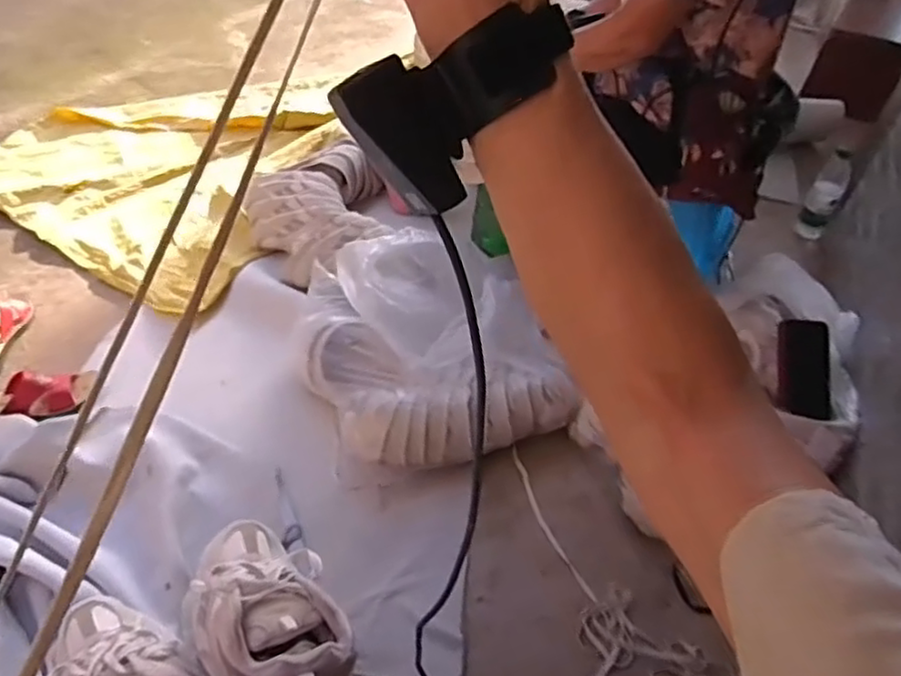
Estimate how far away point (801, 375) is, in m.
1.005
